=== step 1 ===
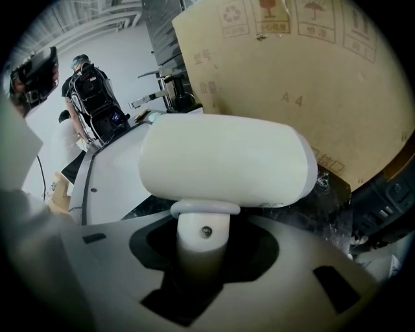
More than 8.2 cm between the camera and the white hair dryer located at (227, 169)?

no

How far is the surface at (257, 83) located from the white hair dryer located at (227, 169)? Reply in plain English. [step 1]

As the crow flies, the surface at (257, 83) to the white hair dryer located at (227, 169) is 18.3 cm.

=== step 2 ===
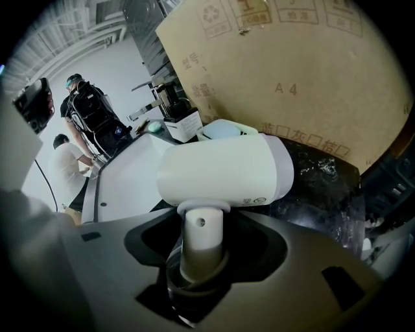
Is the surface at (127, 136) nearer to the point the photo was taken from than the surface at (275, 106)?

no

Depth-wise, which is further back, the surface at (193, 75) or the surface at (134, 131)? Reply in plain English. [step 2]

Of the surface at (193, 75) and the surface at (134, 131), the more distant from the viewpoint is the surface at (134, 131).

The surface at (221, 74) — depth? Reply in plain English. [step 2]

The distance from the camera to the surface at (221, 74) is 15.4 cm.

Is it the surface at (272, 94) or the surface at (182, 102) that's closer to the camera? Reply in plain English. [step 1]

Between the surface at (272, 94) and the surface at (182, 102), the one that comes first in depth is the surface at (272, 94).

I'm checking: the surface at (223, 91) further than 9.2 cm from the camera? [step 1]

yes

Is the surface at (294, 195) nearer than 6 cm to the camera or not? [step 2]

no

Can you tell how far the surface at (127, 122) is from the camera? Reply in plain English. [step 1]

The depth of the surface at (127, 122) is 51.5 cm.

